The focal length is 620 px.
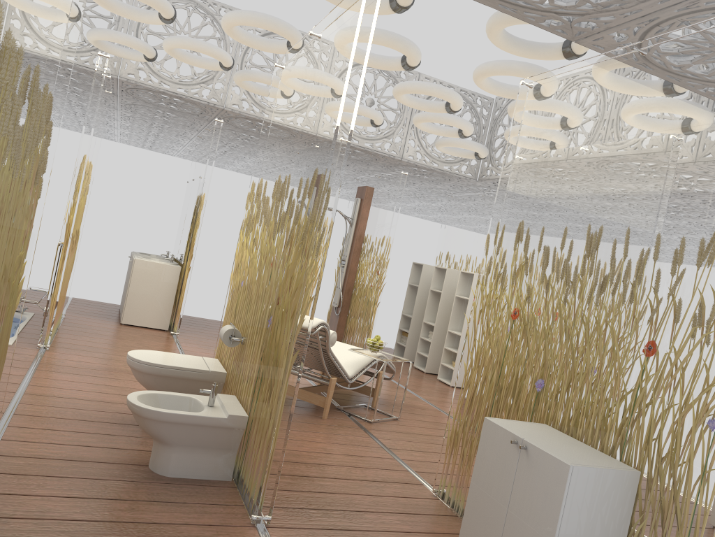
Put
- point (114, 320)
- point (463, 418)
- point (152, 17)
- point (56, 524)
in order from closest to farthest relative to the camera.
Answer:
point (56, 524) < point (463, 418) < point (152, 17) < point (114, 320)

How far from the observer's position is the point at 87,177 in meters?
5.86

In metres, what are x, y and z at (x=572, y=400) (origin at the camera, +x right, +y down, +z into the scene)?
(1.00, 0.61, 2.89)

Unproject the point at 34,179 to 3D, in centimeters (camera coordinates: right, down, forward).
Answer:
(-125, -34, 239)

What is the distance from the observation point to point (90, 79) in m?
7.56

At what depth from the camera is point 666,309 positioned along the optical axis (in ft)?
8.23

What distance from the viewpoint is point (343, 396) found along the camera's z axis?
6.03m

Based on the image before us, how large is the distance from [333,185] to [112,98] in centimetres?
673

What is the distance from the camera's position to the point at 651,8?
9.76ft

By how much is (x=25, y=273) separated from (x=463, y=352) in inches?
95.4

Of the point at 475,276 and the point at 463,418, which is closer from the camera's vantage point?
the point at 463,418

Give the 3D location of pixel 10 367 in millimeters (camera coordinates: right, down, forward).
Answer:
(-1603, 456, 2857)

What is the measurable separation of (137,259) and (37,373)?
2836 mm

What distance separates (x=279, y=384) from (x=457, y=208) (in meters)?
6.72

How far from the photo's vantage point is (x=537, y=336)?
320 centimetres

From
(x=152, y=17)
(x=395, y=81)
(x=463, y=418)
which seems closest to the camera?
(x=463, y=418)

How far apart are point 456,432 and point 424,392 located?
11.2ft

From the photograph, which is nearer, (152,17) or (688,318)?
(688,318)

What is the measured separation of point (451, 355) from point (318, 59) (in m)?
5.49

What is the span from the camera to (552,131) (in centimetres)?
341

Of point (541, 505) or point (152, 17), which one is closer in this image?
point (541, 505)

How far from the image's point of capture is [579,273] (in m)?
3.01

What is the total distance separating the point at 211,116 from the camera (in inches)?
327
